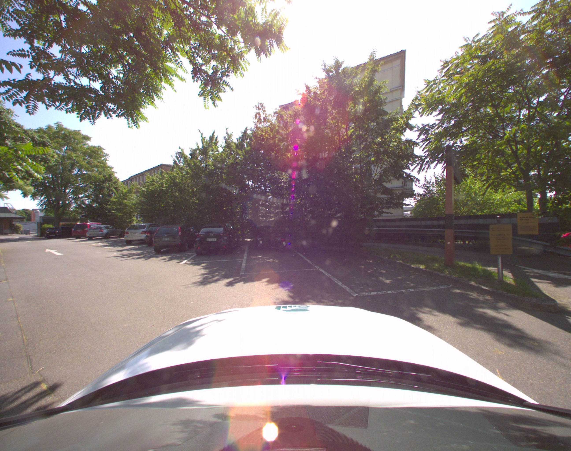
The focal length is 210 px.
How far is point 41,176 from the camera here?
524 cm

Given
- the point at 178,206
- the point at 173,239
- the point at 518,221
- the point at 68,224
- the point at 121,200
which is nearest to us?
the point at 518,221

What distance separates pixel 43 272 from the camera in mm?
7603

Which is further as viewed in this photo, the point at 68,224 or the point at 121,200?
the point at 68,224

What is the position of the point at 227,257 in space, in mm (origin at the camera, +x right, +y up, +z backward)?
(-2736, -1429, -9360)

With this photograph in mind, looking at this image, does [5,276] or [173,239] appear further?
[173,239]

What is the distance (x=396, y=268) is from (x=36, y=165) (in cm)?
1004

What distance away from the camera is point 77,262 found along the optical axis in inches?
372

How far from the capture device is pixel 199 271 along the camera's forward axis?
6846 mm

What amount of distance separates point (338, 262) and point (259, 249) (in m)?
5.01

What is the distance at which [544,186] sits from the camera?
7644 mm

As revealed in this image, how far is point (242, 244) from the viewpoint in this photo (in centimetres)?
1414

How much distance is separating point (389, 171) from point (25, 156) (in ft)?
37.1

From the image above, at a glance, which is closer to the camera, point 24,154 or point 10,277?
point 24,154

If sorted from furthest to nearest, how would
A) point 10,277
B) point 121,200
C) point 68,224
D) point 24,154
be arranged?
point 68,224, point 121,200, point 10,277, point 24,154

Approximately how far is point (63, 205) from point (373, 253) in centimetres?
4341

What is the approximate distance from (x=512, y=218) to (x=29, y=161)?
1603 cm

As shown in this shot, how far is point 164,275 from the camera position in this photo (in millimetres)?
6464

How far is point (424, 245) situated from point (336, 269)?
24.2ft

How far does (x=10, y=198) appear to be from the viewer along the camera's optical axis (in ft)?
58.2

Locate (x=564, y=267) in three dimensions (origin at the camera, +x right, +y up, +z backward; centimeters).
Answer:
(766, -120, -595)

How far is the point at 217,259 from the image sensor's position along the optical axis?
9085mm

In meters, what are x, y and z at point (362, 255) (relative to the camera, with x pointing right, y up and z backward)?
(3.02, -1.25, -8.80)
